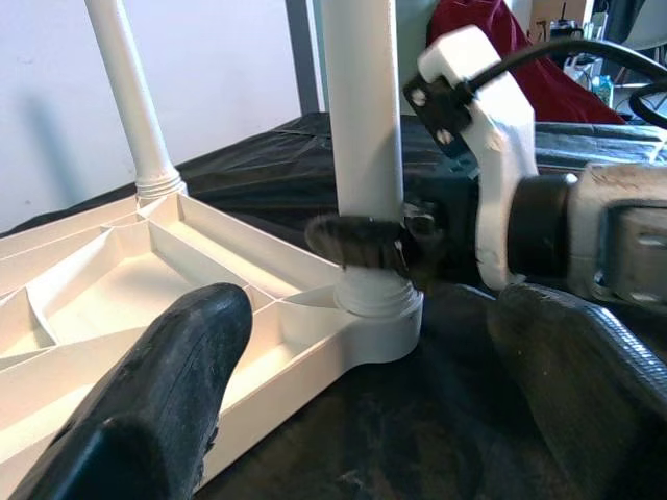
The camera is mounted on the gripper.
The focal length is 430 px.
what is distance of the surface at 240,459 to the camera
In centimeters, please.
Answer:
approx. 18.8 cm
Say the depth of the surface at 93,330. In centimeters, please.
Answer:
approx. 26.7 cm
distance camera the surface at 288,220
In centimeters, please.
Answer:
approx. 40.8 cm
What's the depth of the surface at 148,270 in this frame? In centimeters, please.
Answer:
approx. 32.7 cm
